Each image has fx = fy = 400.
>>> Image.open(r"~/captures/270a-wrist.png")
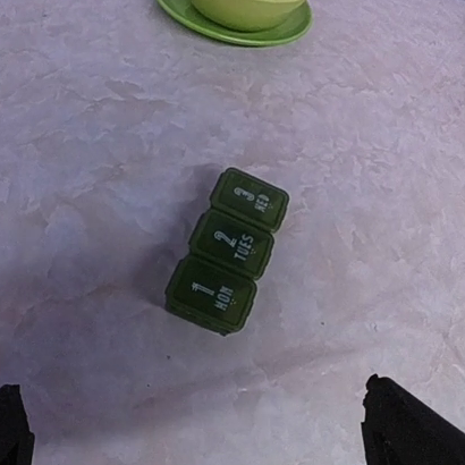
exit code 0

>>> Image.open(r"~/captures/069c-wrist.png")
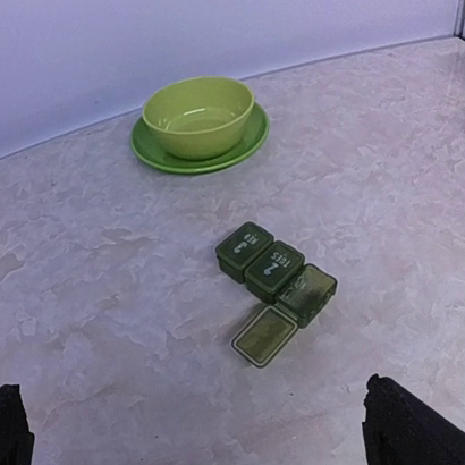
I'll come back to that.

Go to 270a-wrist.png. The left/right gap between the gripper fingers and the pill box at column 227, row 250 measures 1.8 cm right.
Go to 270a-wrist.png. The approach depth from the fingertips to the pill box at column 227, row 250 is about 11.1 cm.
